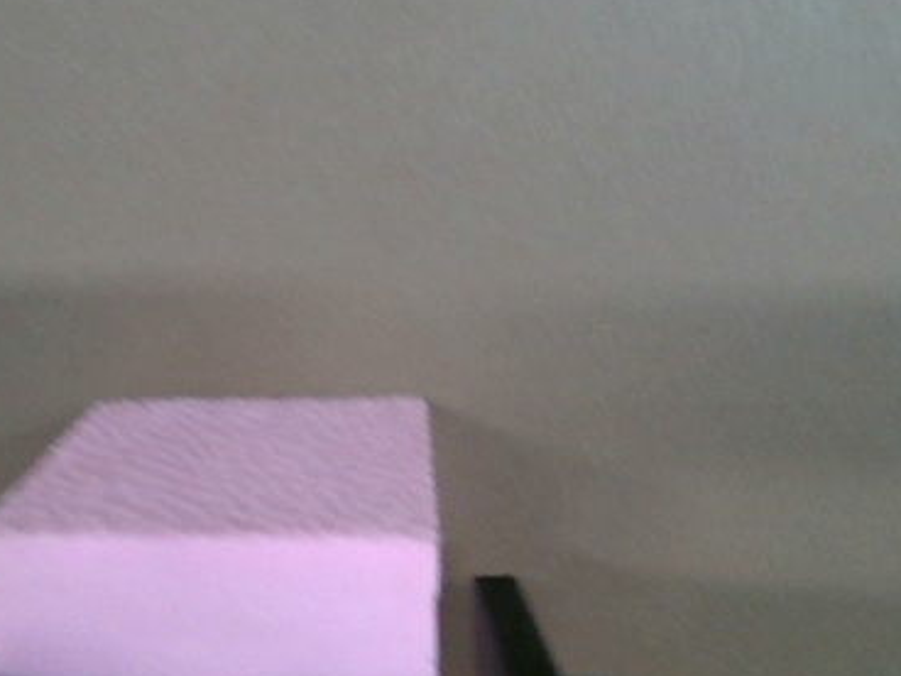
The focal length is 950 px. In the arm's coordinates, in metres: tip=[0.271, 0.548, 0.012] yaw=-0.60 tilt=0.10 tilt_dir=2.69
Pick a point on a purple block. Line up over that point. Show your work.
Purple block: at (206, 576)
Going straight down, the gripper lands at: (262, 608)
Offset right in the picture ≈ 0.001 m
Offset up in the picture ≈ 0.026 m
Picture right, in the arm's axes = (cos(yaw), sin(yaw)) = (cos(-0.60), sin(-0.60)) = (0.825, -0.565)
Picture up, in the arm's axes = (-sin(yaw), cos(yaw)) = (0.565, 0.825)
Move = offset right * picture right + offset up * picture up = 0.001 * (0.825, -0.565) + 0.026 * (0.565, 0.825) = (0.016, 0.021) m
New position = tip + move = (0.271, 0.548) + (0.016, 0.021) = (0.287, 0.569) m
Length of the move = sqrt(0.016^2 + 0.021^2) = 0.026 m
Lined up before moving (within 0.02 m)? 0.026 >= 0.02, so no
